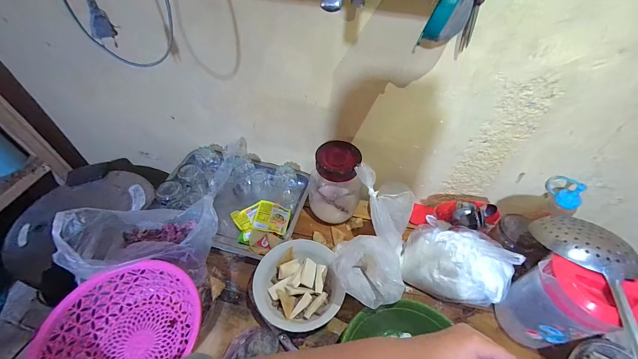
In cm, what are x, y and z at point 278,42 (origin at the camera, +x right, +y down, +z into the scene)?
(-8.0, -27.4, 57.1)

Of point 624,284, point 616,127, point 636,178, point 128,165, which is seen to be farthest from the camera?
point 128,165

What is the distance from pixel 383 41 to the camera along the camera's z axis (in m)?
0.520

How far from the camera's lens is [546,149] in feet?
1.931

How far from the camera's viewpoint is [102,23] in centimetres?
45.7

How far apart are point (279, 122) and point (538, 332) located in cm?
69.2

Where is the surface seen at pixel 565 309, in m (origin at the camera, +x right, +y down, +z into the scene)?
(0.379, 0.200, 0.439)

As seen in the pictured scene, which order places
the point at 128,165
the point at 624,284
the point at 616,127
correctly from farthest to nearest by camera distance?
the point at 128,165 > the point at 616,127 > the point at 624,284

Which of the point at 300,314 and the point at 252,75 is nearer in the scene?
the point at 300,314

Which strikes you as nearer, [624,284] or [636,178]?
[624,284]

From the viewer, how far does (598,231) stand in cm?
48.0

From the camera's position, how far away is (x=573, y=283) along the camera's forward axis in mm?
436

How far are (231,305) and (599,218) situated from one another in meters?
0.856

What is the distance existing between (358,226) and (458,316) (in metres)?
0.294

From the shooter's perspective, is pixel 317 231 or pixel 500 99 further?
pixel 317 231

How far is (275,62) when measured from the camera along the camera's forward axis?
2.004ft

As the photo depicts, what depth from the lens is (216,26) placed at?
1.915 feet

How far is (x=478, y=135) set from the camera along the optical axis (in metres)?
0.604

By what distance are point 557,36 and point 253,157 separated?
0.721 m

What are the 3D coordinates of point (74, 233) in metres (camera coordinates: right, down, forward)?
(-0.483, 0.107, 0.563)

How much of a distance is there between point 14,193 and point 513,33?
1430 millimetres

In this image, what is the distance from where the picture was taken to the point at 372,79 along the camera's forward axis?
22.78 inches

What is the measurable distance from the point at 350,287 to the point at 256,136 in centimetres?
48.7
